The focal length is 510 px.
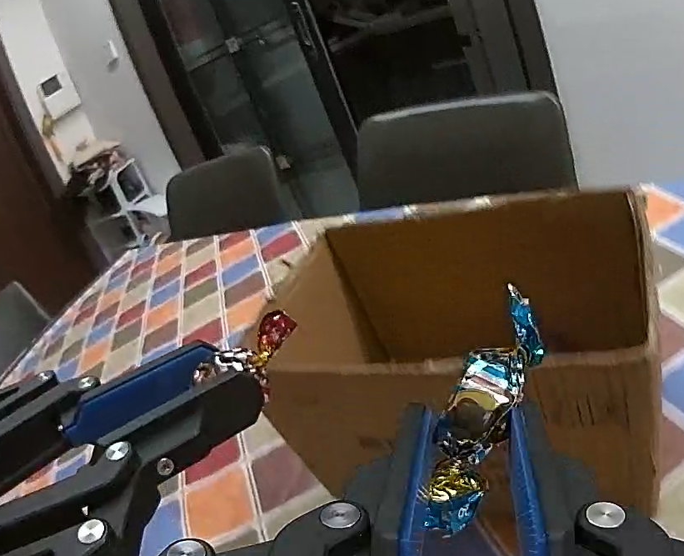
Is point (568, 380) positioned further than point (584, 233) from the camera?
No

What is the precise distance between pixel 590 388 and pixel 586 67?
4.019ft

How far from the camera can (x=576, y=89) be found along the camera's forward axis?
46.64 inches

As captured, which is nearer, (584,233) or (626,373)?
(626,373)

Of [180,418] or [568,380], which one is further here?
[568,380]

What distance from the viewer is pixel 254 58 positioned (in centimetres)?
176.1

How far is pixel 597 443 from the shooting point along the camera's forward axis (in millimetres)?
208

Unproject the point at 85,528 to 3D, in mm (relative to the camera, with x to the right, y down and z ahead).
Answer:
(-58, 51, 91)

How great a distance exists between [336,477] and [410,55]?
3475 mm

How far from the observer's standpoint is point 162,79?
1960 mm

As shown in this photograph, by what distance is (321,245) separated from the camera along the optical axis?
1.266 feet

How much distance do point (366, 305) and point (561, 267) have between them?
0.163 m

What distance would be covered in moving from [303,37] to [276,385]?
1549mm

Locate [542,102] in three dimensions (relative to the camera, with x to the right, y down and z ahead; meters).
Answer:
(0.264, -0.243, 0.632)

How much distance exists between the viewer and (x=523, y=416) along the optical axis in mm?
105

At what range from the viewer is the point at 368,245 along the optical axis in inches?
14.99

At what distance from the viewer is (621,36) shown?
3.391ft

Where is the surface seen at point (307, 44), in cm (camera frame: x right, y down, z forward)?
(-14.8, -76.3, 158.5)

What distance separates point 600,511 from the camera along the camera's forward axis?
2.69 inches

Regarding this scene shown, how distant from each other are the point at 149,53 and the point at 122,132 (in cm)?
42.3

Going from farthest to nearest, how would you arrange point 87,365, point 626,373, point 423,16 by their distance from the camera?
point 423,16
point 87,365
point 626,373

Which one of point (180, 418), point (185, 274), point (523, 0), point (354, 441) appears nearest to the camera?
point (180, 418)

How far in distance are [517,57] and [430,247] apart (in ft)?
3.913
